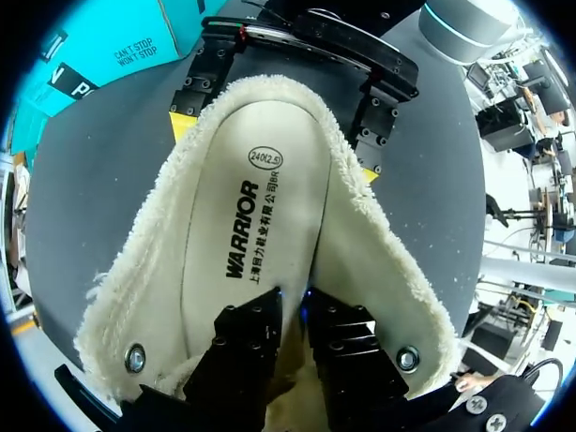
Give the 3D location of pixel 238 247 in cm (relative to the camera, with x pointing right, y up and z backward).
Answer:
(-2.4, -1.5, -9.4)

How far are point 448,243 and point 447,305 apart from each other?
6.9 cm

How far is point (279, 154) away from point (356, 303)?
8.0 centimetres

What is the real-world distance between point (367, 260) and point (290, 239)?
0.130ft

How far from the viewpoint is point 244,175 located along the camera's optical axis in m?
0.092

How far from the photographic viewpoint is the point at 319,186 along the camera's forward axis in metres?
0.097

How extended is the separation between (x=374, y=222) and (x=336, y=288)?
0.042 m

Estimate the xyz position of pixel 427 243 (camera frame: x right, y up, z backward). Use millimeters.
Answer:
(118, -23, -137)

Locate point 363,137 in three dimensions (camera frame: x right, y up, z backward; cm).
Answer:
(4.0, 4.2, -9.5)

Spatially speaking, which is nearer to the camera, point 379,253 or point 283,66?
point 379,253

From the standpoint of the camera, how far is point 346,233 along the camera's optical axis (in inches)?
3.26

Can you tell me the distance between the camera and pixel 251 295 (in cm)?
9.5

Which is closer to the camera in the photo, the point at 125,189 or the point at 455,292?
the point at 125,189

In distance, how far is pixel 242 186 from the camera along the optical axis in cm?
9.3

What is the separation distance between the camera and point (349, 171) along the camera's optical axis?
0.077 m

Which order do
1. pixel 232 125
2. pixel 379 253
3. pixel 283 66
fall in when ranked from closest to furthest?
pixel 379 253 < pixel 232 125 < pixel 283 66

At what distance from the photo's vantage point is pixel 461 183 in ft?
0.487

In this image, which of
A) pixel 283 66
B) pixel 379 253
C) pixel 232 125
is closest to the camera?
pixel 379 253

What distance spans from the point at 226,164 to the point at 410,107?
17.4 centimetres

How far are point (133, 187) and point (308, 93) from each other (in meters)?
0.129

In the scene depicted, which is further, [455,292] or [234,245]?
[455,292]

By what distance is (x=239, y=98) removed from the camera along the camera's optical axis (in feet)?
0.269

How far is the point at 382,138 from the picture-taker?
0.311 feet
